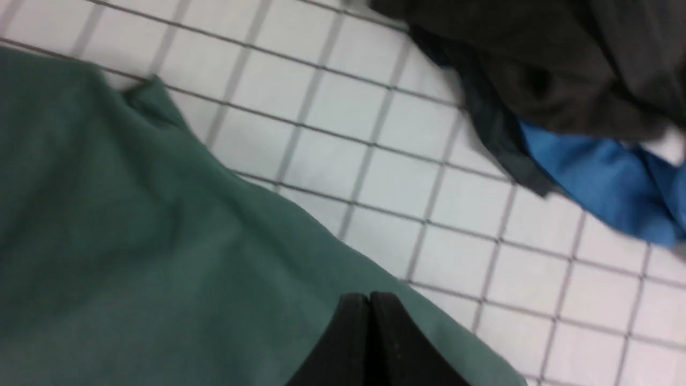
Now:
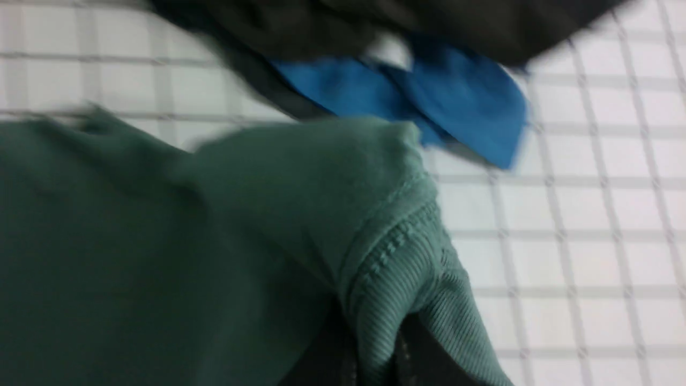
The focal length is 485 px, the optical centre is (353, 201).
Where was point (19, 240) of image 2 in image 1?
[262, 286]
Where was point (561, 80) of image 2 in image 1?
out of view
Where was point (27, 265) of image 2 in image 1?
[262, 314]
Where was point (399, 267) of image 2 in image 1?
moved
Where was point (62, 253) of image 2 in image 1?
[298, 313]
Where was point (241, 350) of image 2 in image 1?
out of view
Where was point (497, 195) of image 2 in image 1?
out of view
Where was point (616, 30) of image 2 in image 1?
out of view
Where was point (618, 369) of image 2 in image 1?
out of view
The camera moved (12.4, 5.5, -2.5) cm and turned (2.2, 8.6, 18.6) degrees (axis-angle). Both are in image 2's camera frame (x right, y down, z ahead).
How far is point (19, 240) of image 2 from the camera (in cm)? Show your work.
Match in image 1: (262, 286)
Lens distortion: small
Corrected for the turn = (262, 286) rotated by (-2.2, -8.6, -18.6) degrees = (221, 346)
Shift in x = 221 − 19 = 202 px
Pixels from centre = 221 − 353 = -132 px
Depth = (focal length × move right − pixels from centre × move ahead) / shift = (485 × 12.4 − (-132) × (-2.5)) / 202 = (6014 − 330) / 202 = 5684 / 202 = 28.1 cm
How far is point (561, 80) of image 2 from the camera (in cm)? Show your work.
Match in image 1: out of view, so can't triangulate
Depth ≈ 38.0 cm
